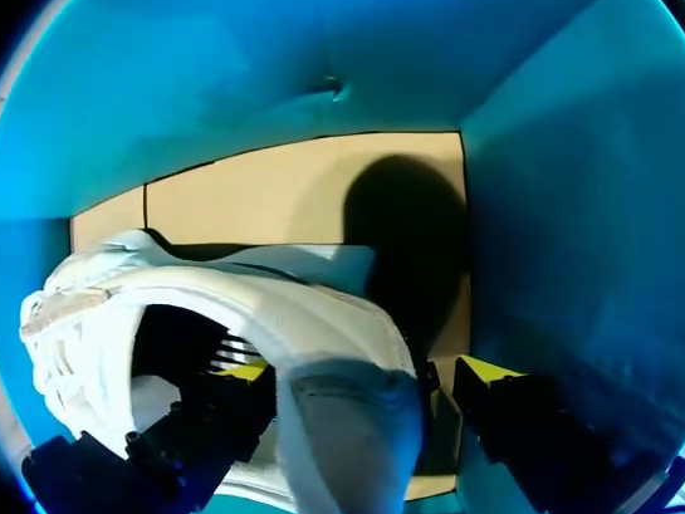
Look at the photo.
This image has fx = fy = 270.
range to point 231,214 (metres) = 0.143
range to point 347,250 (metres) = 0.138
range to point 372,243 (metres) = 0.139
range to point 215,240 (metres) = 0.146
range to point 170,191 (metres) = 0.146
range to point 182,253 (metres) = 0.148
